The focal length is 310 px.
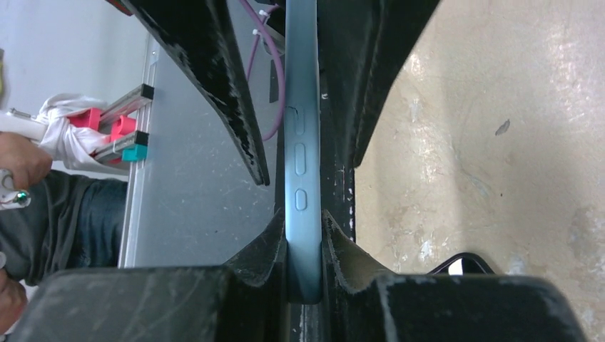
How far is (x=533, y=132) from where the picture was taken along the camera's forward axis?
23.5 cm

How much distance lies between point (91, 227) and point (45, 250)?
116mm

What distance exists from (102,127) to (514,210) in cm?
92.9

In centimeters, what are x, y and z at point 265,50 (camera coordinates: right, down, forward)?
(-6.3, -18.5, 45.5)

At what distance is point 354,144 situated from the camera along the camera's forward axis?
104mm

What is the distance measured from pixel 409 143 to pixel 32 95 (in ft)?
7.950

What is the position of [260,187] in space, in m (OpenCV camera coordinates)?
(-0.064, 0.017, 0.416)

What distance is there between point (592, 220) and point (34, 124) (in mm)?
1007

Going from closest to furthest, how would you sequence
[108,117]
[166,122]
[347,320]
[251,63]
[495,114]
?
[347,320] → [495,114] → [251,63] → [166,122] → [108,117]

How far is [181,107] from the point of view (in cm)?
59.8

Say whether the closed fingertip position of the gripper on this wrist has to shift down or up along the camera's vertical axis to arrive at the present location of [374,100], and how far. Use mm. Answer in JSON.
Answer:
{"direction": "up", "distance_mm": 47}

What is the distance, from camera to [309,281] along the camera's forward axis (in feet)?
0.334

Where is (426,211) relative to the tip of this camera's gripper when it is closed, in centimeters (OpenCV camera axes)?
(10.8, 0.6, 12.9)

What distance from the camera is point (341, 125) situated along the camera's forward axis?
0.111 m

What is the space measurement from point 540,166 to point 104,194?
101.4 cm

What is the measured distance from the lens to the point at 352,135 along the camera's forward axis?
0.101 metres

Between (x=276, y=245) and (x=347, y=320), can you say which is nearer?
(x=347, y=320)

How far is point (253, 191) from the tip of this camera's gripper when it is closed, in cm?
28.2

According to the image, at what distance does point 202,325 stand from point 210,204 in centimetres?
47.3

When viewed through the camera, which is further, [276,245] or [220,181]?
[220,181]

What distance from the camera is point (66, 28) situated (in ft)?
6.698

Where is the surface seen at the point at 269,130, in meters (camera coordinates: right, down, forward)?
(-0.053, -0.060, 0.420)

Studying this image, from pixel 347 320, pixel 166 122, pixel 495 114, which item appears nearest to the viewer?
pixel 347 320

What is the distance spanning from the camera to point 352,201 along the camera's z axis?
1.070ft

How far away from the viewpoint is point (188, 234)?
1.665 feet

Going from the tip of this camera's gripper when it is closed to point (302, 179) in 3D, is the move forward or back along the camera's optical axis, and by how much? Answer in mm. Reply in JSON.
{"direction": "back", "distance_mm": 42}

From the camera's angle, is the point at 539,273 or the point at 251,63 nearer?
the point at 539,273
